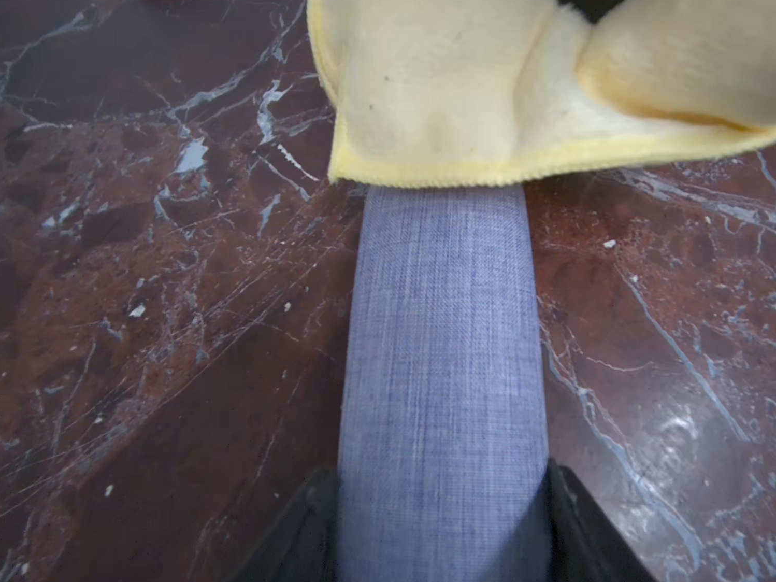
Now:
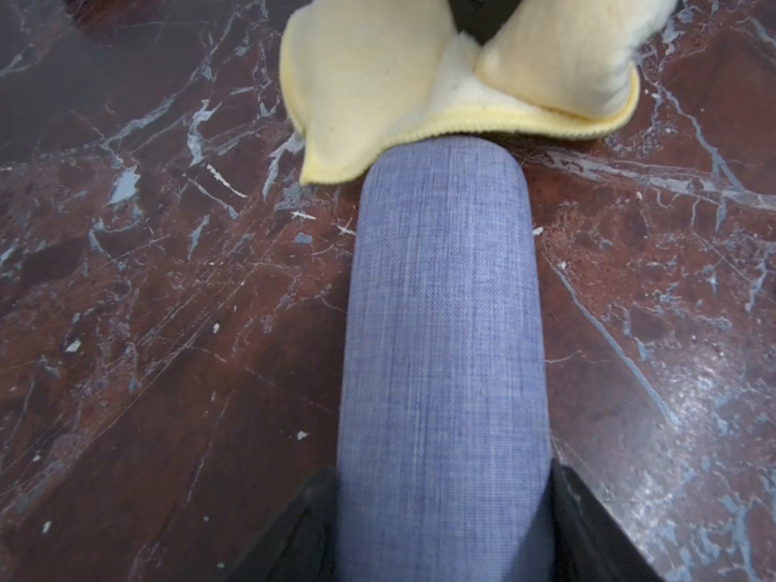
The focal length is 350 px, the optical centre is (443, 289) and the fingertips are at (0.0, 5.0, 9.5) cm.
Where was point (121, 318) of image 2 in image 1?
[188, 287]
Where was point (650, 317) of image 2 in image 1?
[719, 336]
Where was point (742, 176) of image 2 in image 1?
out of view
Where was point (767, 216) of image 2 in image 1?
out of view
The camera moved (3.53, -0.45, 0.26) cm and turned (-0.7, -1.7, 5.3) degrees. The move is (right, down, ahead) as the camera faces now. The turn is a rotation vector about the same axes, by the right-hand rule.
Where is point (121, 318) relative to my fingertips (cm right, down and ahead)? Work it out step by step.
Same point in image 1: (188, 287)
Lens distortion: small
Corrected for the turn = (188, 287) rotated by (0.7, 1.7, -5.3) degrees = (204, 305)
Parallax in x = 204 - 121 = 83 px
Pixels from centre = 204 - 443 = -239 px
Depth = (focal length * move right - pixels from centre * move ahead) / parallax = (350 * 3.53 - (-239) * 0.26) / 83 = (1235.5 - (-62.14)) / 83 = 1297.64 / 83 = 15.6 cm
Right of the camera = (x - centre x) * depth / focal length = (121 - 443) * 15.6 / 350 = -14.4 cm
Down from the camera = (y - centre y) * depth / focal length = (318 - 289) * 15.6 / 350 = 1.3 cm
Offset = (right, down, depth) - fingertips = (-14.4, 1.3, 15.6) - (0.0, 5.0, 9.5) = (-14.4, -3.7, 6.1) cm
Between the fingers? no
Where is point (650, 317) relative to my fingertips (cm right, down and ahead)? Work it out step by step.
Same point in image 1: (719, 336)
Lens distortion: small
Corrected for the turn = (719, 336) rotated by (0.7, 1.7, -5.3) degrees = (739, 306)
Parallax in x = 739 - 650 = 89 px
Pixels from centre = 739 - 443 = 296 px
Depth = (focal length * move right - pixels from centre * move ahead) / parallax = (350 * 3.53 - 296 * 0.26) / 89 = (1235.5 - 76.96) / 89 = 1158.54 / 89 = 13.0 cm
Right of the camera = (x - centre x) * depth / focal length = (650 - 443) * 13.0 / 350 = 7.7 cm
Down from the camera = (y - centre y) * depth / focal length = (317 - 289) * 13.0 / 350 = 1.0 cm
Offset = (right, down, depth) - fingertips = (7.7, 1.0, 13.0) - (0.0, 5.0, 9.5) = (7.7, -4.0, 3.5) cm
Between the fingers? no
